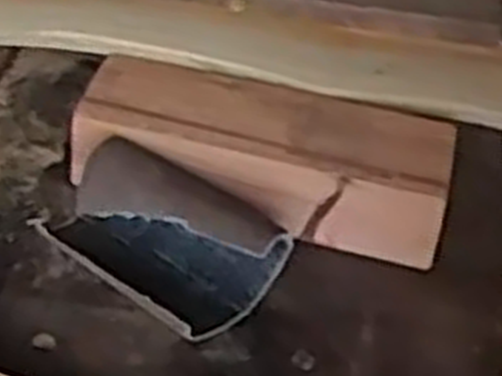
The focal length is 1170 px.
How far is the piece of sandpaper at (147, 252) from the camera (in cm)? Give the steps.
Opposite edges: (82, 175), (261, 302)
Physical span ≈ 9.8 cm
Apparent span = √((261 - 82)² + (302 - 175)²) = 219 px
Depth = focal length × physical span / apparent span = 1170 × 9.8 / 219 = 52.4 cm
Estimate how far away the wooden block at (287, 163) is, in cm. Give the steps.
Opposite edges: (74, 110), (446, 200)
Physical span ≈ 18.9 cm
Apparent span = √((446 - 74)² + (200 - 110)²) = 383 px
Depth = focal length × physical span / apparent span = 1170 × 18.9 / 383 = 57.7 cm
